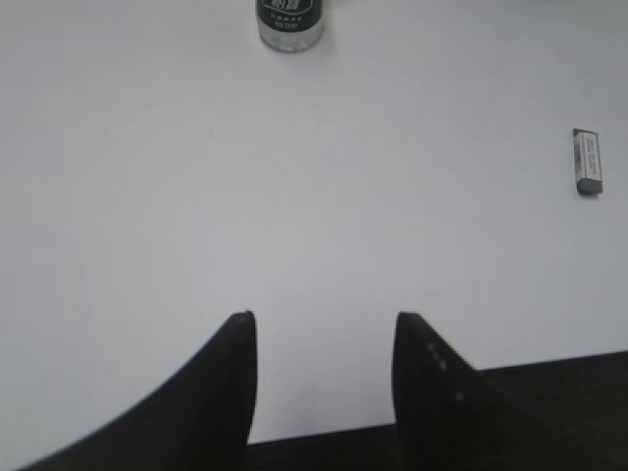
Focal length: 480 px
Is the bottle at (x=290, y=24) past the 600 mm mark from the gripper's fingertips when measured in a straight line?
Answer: No.
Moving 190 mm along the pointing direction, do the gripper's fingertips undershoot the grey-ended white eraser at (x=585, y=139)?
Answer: Yes.
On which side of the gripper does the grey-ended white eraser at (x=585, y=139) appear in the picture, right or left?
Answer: Right.
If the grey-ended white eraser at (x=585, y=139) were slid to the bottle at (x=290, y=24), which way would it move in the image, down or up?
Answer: Up.
